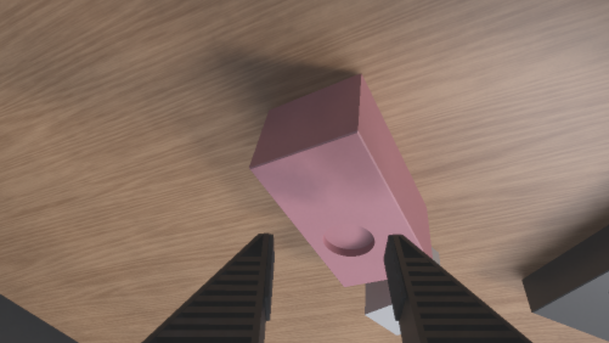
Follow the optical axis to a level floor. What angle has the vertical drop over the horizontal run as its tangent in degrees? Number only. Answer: 47
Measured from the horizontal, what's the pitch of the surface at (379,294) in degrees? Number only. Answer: 90
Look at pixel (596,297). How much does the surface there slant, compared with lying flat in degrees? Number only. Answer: 0
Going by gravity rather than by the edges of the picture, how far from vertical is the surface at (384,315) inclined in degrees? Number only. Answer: 89
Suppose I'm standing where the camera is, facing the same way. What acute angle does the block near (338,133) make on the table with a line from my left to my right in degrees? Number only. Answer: 61
